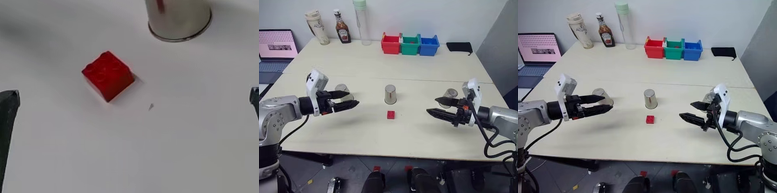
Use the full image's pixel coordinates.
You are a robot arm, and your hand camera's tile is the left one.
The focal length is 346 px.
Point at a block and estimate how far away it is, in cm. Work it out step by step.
Pixel: (107, 75)
Endpoints: (95, 59), (121, 91)
Apparent size = √((121 - 95)² + (91 - 59)²) = 41 px
Real size ≈ 3.4 cm
Depth = focal length × real size / apparent size = 346 × 3.4 / 41 = 28.7 cm
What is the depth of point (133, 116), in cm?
26.0
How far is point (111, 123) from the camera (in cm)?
26.3
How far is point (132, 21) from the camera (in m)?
0.327
